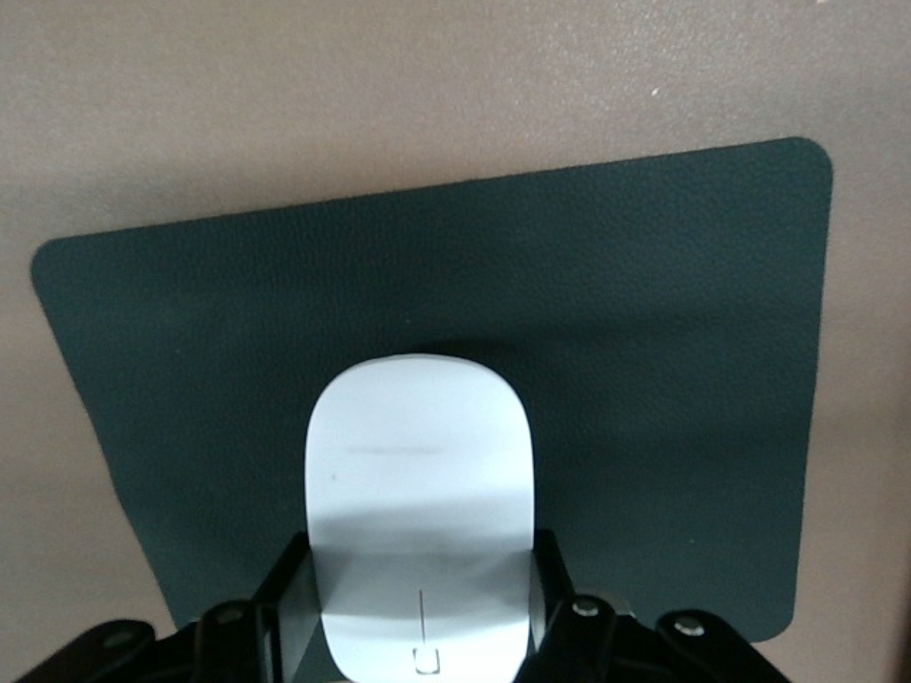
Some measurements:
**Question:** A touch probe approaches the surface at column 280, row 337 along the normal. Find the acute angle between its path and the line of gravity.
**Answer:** ~0°

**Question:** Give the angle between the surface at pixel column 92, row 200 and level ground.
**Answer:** ~0°

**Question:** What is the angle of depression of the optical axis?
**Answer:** ~71°

